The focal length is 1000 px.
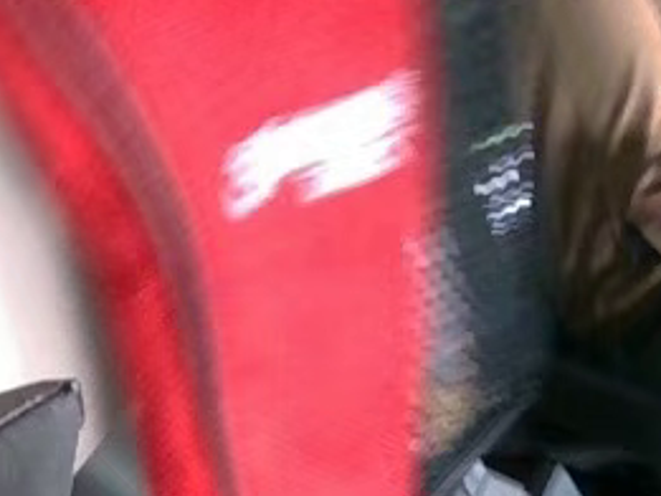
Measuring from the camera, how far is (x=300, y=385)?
0.178 meters

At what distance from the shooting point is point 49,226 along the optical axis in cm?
15.9

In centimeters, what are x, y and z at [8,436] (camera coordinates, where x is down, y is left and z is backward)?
(1.6, 2.7, -8.4)

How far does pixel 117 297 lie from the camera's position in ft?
0.499

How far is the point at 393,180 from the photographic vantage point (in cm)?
18.8

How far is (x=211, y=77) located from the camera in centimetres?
15.1

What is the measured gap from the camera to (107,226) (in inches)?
5.81

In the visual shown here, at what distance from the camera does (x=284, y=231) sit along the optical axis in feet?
0.553

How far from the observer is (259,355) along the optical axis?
16.8cm

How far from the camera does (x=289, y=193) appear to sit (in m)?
0.168

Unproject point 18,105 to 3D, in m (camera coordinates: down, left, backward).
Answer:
(-0.020, 0.044, -0.140)
